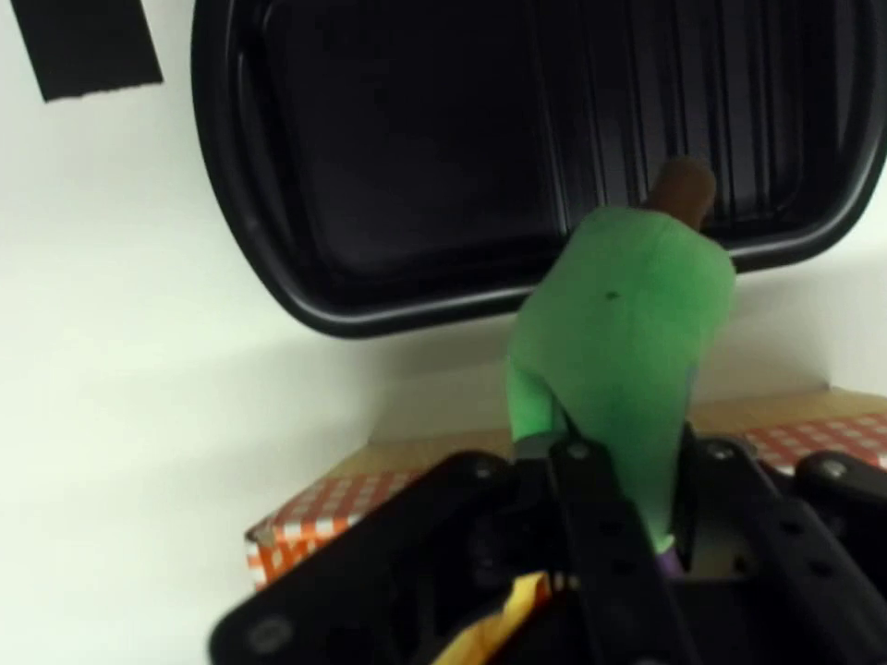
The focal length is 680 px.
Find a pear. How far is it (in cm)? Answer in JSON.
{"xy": [625, 295], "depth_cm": 15.2}
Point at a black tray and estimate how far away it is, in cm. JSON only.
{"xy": [413, 138], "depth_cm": 28.0}
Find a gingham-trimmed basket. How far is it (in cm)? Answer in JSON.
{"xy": [884, 441], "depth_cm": 23.3}
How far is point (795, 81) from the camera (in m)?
0.27
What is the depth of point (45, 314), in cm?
30.8
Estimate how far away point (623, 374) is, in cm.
14.4
